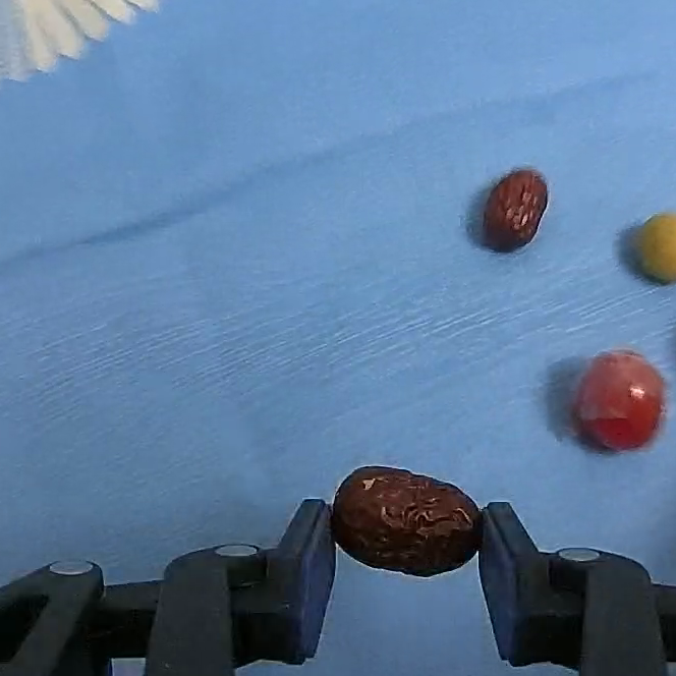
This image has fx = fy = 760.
(1) Would turning the camera to the right make the red fruit @ column 622, row 388 drift toward the edge of the frame?
Solution: no
(2) Which half of the frame is the better place to drop a tool that must not touch the red fruit @ column 622, row 388, right or left?
Solution: left
